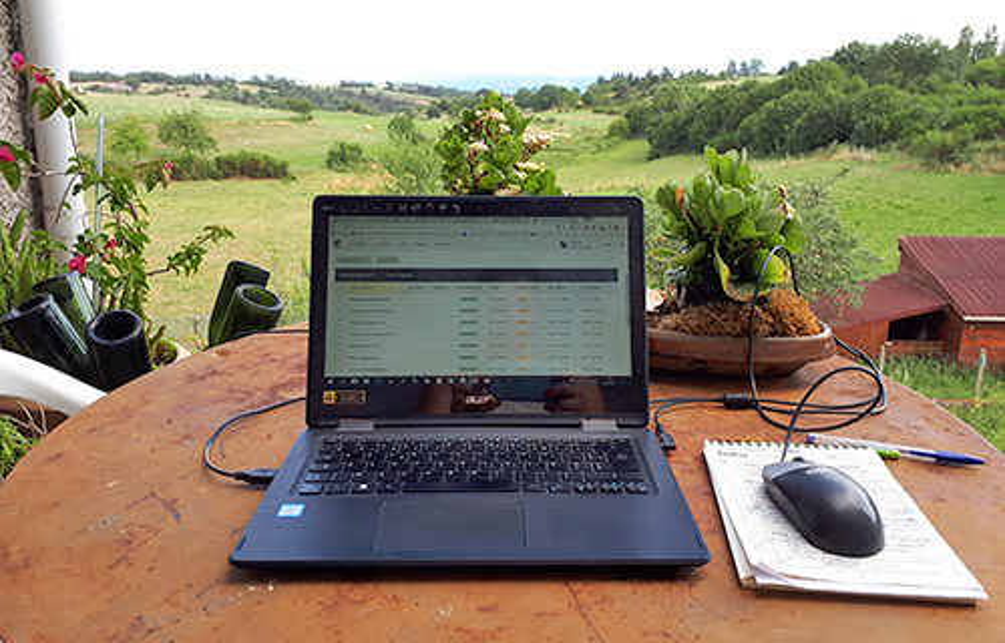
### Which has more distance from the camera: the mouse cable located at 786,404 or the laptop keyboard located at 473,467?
Farther: the mouse cable

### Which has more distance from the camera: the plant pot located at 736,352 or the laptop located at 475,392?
Farther: the plant pot

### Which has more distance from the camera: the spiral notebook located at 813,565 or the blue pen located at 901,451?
Farther: the blue pen

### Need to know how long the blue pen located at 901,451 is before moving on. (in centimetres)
Somewhere around 15.0 cm.

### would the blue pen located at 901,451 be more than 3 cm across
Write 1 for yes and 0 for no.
0

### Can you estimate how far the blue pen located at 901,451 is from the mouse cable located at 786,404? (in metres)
About 0.129 m.

